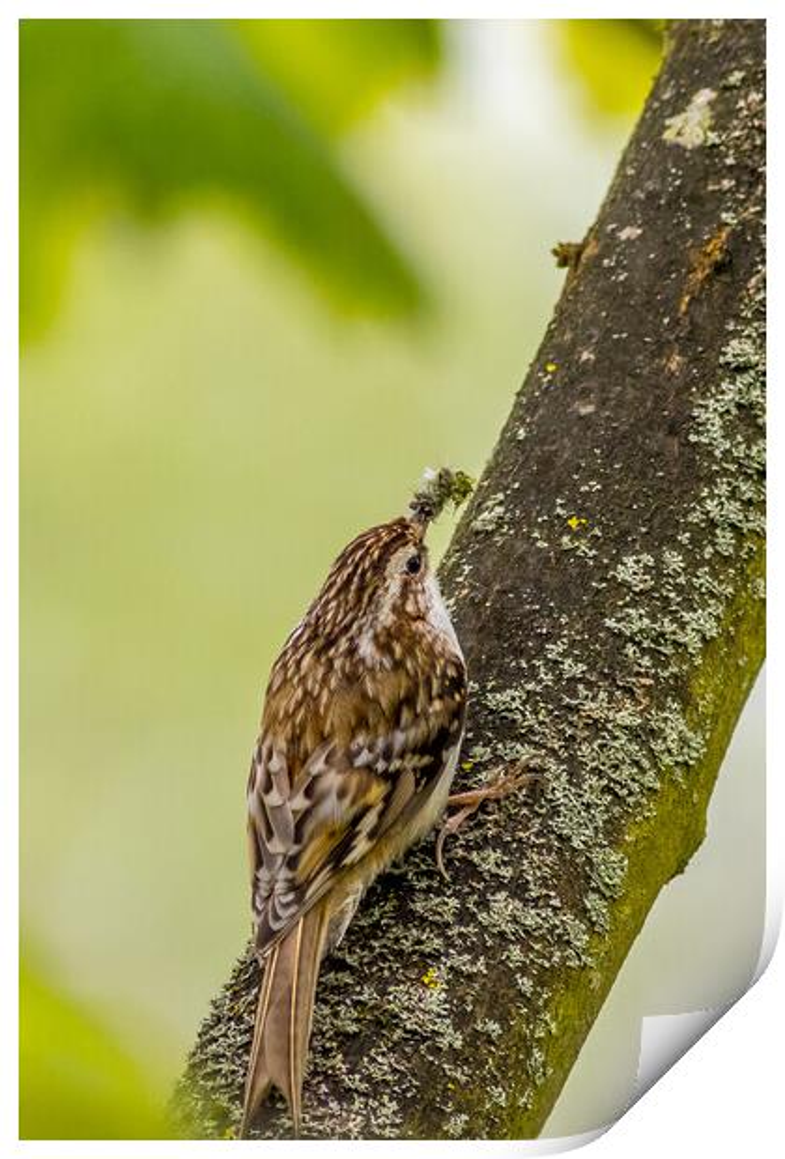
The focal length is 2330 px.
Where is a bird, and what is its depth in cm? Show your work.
Position in the image: (346, 771)
Edges: (245, 1135), (430, 473)
Size in pixels = √((430 − 245)² + (1135 − 473)²) = 687 px
Physical size ≈ 12.5 cm
Depth = focal length × physical size / size in pixels = 2330 × 12.5 / 687 = 42.4 cm
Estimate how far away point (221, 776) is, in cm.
44.4
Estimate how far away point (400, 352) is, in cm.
46.9
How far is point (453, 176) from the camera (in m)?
0.473
